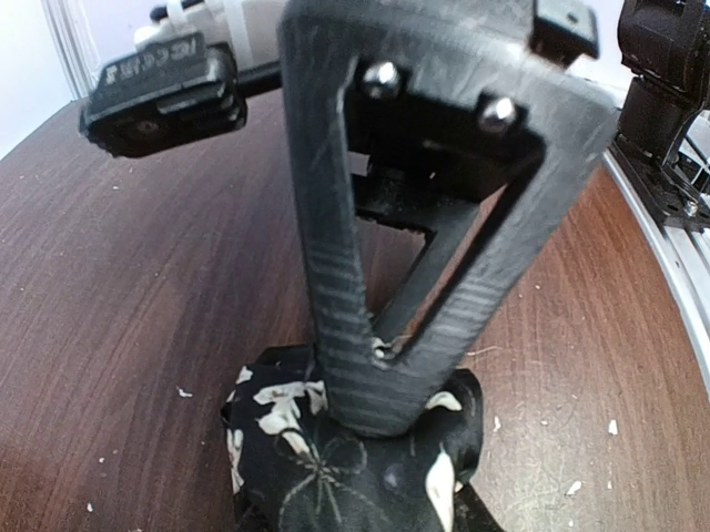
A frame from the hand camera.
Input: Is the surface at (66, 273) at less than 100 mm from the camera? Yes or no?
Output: No.
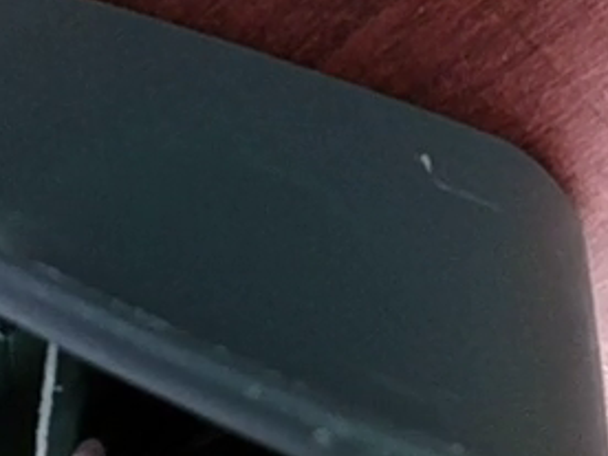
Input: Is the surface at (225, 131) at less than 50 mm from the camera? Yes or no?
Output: No.
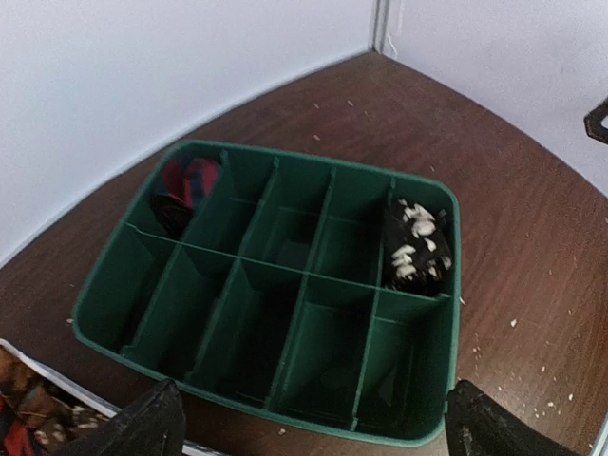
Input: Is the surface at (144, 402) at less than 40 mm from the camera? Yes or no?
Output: No.
